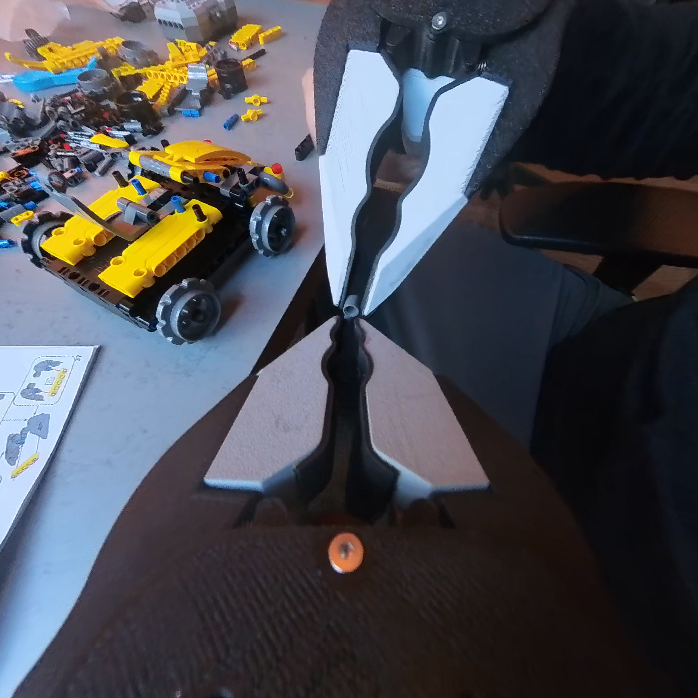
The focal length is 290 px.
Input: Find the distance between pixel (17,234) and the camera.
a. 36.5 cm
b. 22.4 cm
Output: b. 22.4 cm
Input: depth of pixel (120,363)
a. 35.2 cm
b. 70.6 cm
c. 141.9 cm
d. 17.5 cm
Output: d. 17.5 cm
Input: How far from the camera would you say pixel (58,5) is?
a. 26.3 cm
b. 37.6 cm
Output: b. 37.6 cm
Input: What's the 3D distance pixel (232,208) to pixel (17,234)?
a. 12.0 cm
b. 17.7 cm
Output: b. 17.7 cm
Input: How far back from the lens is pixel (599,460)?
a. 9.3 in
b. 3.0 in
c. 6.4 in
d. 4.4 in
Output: c. 6.4 in
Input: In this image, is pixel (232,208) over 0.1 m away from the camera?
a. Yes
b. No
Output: a. Yes
